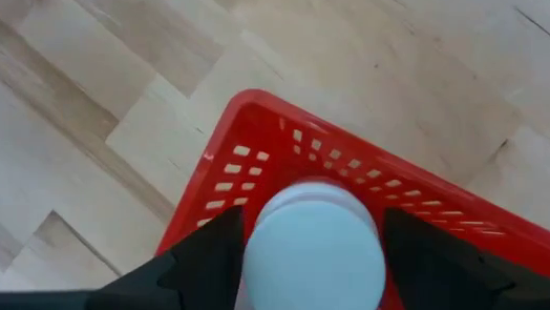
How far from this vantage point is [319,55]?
15.6 cm

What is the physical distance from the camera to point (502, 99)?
0.144m

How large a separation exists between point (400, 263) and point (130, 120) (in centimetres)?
13.9

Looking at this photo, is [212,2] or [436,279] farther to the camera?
[212,2]

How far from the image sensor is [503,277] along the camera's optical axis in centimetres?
6.1

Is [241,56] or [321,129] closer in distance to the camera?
[321,129]

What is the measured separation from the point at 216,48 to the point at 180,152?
0.173 feet

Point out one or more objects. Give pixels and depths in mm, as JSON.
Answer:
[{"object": "pill bottle", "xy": [312, 259], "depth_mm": 81}, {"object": "basket", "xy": [259, 111], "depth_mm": 105}]

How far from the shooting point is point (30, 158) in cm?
17.7

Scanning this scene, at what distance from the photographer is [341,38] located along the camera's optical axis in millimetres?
155

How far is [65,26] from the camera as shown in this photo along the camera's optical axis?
17.6 centimetres

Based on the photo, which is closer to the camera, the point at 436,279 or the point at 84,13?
the point at 436,279

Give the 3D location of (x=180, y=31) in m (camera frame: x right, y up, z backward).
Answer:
(-0.046, 0.060, -0.167)

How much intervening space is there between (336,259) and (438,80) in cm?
10.6

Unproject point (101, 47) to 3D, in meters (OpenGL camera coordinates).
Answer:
(-0.087, 0.054, -0.173)

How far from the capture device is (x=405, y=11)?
0.496 ft

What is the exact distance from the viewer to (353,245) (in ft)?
0.263

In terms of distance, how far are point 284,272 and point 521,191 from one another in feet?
0.393
